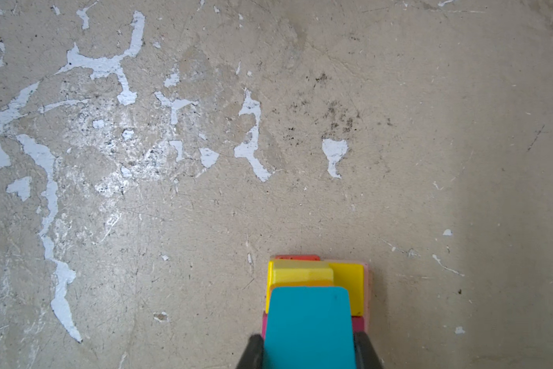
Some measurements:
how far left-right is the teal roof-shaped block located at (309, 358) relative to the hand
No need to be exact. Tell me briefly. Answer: Estimate: 3 millimeters right.
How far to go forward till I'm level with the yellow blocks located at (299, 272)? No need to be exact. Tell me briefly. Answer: 37 millimeters more.
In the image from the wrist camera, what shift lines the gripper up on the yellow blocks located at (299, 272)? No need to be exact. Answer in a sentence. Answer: It needs 0 millimeters right and 2 millimeters up.
